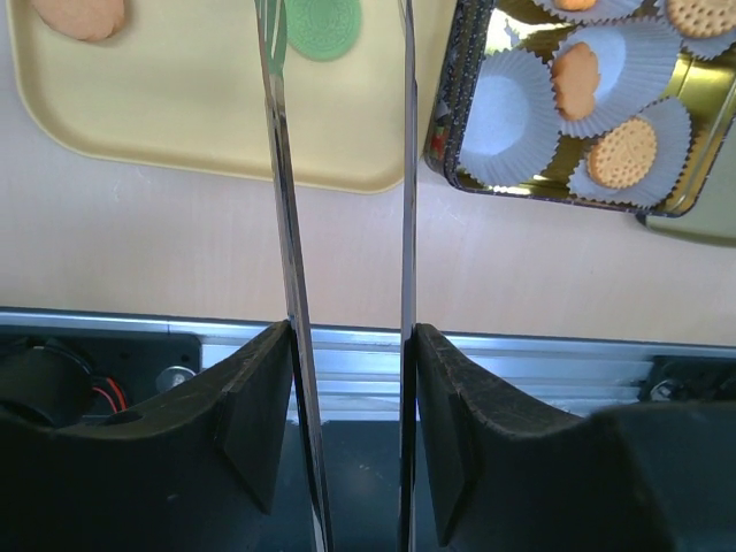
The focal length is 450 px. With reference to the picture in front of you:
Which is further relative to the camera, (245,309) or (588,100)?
(245,309)

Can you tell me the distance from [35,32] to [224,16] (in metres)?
0.093

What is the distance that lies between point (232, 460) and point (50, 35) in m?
0.253

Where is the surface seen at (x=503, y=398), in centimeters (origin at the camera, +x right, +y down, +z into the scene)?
(2.4, 2.2, 8.3)

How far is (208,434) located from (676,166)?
33.2cm

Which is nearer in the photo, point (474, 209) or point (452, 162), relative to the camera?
point (452, 162)

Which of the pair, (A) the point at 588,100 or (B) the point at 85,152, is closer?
(B) the point at 85,152

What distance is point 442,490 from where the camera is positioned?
0.093m

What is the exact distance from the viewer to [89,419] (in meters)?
0.333

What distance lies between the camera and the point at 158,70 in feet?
0.800

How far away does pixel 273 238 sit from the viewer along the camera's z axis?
30.2 centimetres

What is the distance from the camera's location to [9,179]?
257 millimetres

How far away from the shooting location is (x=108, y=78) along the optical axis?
24.1 cm

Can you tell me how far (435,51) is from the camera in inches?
10.36

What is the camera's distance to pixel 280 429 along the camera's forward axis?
0.128m

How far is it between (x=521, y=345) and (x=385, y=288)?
0.138 m

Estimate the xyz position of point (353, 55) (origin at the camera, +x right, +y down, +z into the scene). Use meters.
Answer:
(-0.010, -0.131, 0.258)

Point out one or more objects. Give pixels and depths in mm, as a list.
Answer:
- yellow tray [173, 104]: 252 mm
